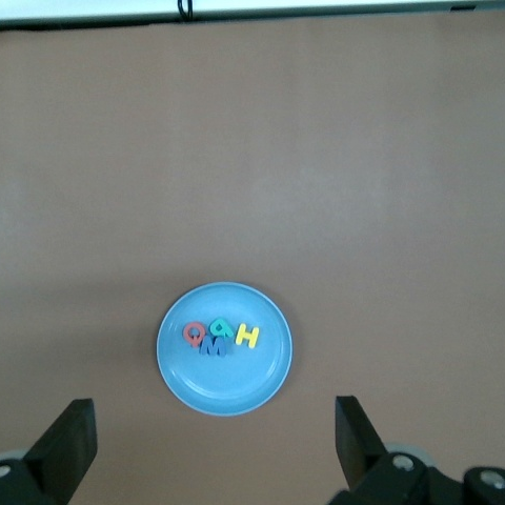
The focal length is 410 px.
Q1. Where is the red round letter at 193,335 left-right relative to the gripper fingers, and how far?
A1. Maybe 5.9 cm left.

Q2. From the fingertips, how far forward (along the gripper axis) is the red round letter at 193,335?
A2. About 43.2 cm, forward only.

Q3. What's the distance to the teal letter at 221,328 from the camera position?
A3. Approximately 60.3 cm.

Q4. Is the gripper's aim off the teal letter at 221,328 by no more than 4.4 cm? Write 1 for yes and 0 for no.
A4. 0

